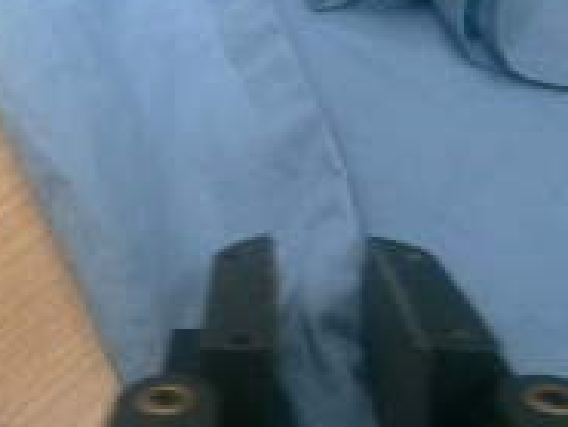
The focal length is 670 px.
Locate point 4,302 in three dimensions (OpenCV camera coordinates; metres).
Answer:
(-0.051, 0.016, 0.119)

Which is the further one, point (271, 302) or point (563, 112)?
point (563, 112)

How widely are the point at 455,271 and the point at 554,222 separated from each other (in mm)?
21

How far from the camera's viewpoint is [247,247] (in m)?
0.10

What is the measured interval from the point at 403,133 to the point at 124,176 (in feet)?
0.17

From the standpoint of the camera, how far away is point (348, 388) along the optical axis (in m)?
0.09

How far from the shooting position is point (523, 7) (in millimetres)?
152

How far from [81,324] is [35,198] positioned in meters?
0.03

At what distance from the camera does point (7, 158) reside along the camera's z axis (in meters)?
0.13

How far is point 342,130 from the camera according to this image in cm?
12.6

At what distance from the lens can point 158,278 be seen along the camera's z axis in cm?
10.3

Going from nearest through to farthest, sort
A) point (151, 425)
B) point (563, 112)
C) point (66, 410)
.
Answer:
point (151, 425)
point (66, 410)
point (563, 112)

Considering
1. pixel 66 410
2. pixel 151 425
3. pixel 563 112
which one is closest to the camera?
pixel 151 425

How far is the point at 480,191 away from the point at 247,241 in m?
0.04

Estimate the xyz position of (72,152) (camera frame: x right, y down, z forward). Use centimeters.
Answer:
(-3.8, -1.1, 12.0)

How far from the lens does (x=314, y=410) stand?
91 millimetres

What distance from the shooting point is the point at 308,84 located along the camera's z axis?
130 millimetres

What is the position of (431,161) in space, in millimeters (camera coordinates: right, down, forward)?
(26, -9, 122)

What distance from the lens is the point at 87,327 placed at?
11.0cm

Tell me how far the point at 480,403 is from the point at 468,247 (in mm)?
40

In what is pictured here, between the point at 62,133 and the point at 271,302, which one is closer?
the point at 271,302

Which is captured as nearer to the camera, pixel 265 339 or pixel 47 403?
pixel 265 339

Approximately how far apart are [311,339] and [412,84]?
62 mm
